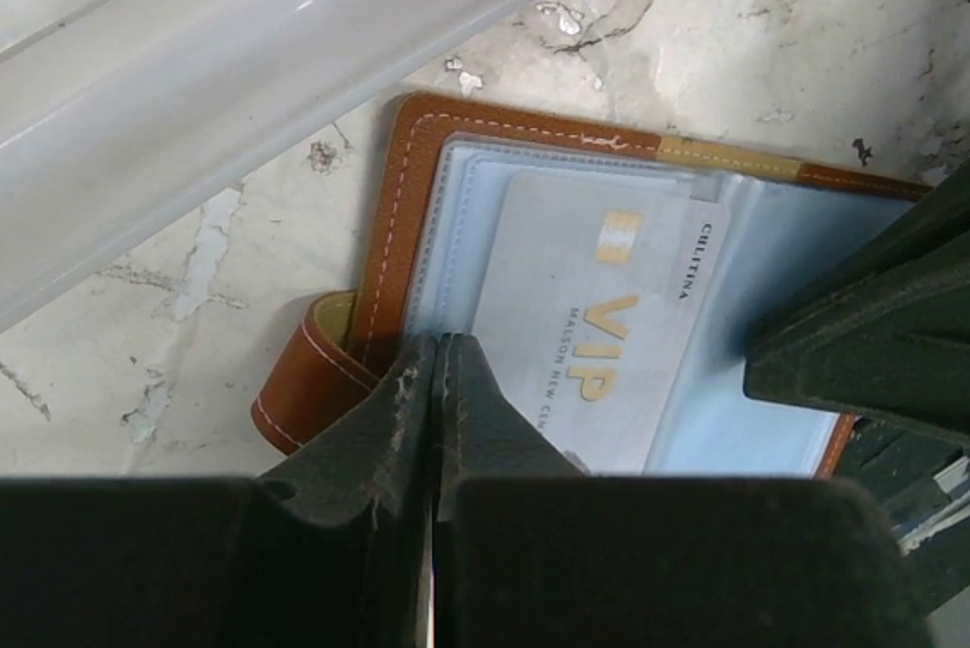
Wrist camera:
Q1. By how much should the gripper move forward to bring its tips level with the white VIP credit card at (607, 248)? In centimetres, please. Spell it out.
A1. two centimetres

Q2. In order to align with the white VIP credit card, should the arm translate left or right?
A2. right

